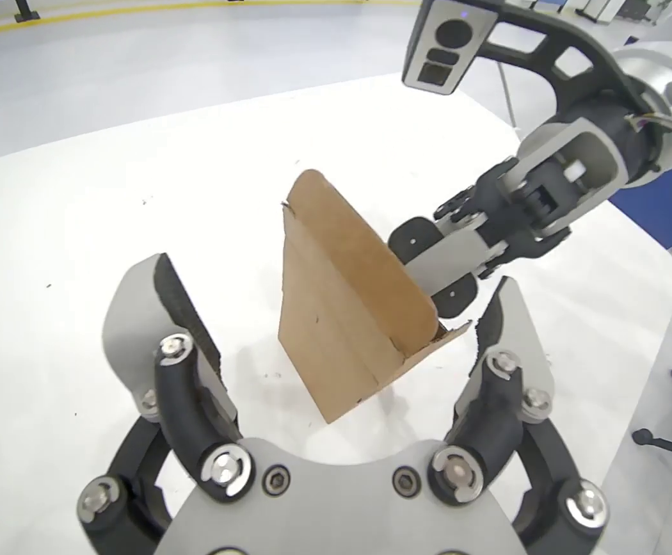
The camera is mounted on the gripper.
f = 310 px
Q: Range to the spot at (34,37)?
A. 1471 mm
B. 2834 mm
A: A
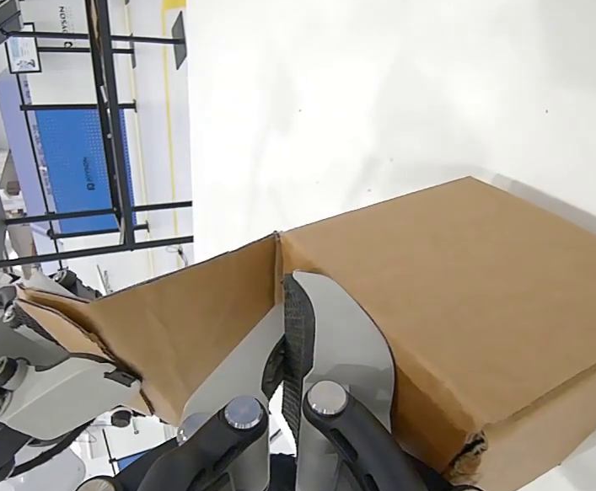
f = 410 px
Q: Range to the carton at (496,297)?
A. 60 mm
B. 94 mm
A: B
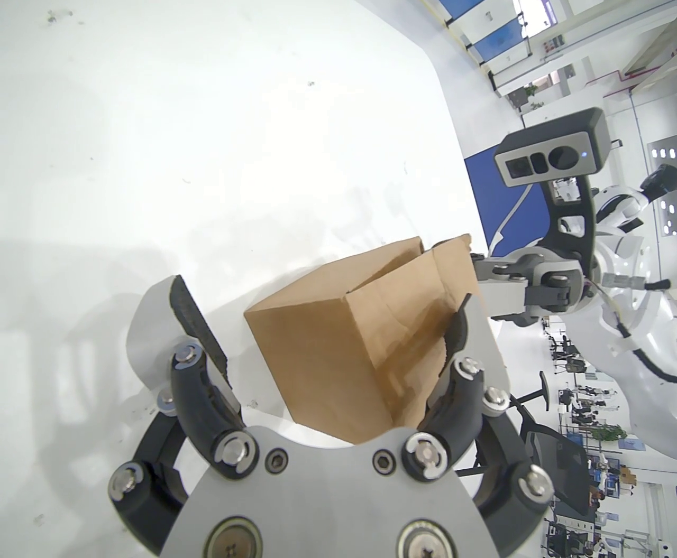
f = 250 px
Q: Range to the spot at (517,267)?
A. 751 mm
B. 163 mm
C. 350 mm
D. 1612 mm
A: B
